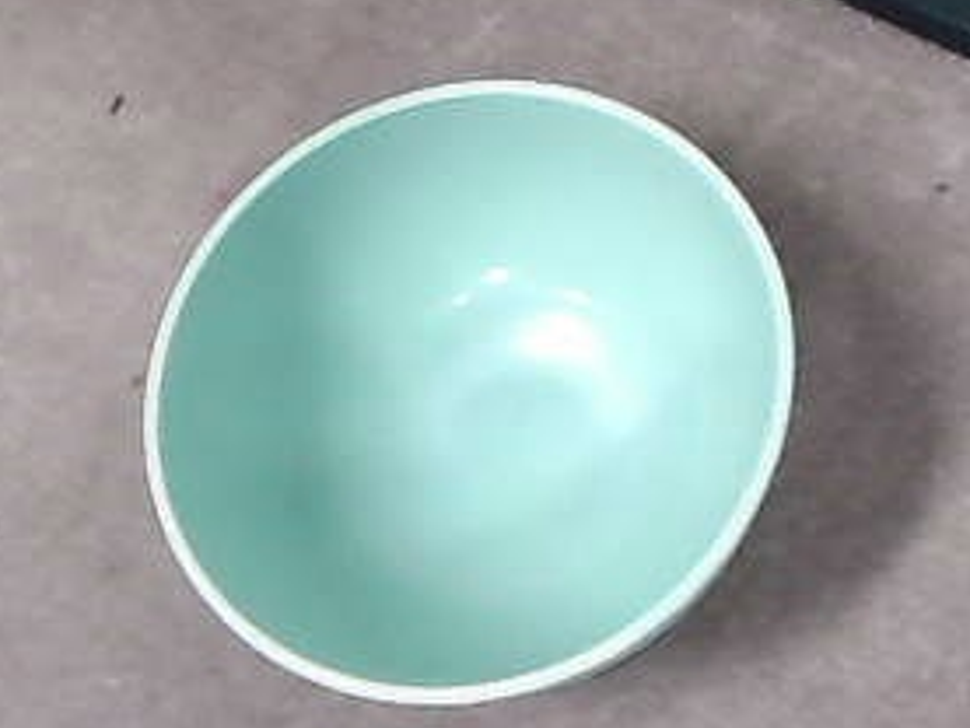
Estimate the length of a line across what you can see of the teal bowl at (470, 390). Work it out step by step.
Physical size ≈ 12.3 cm
Edge pixels: (148, 395), (789, 395)
Size in the image = 789 - 148 = 641 px
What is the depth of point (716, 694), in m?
0.306
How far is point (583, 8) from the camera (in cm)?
36.3
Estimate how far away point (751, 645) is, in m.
0.307
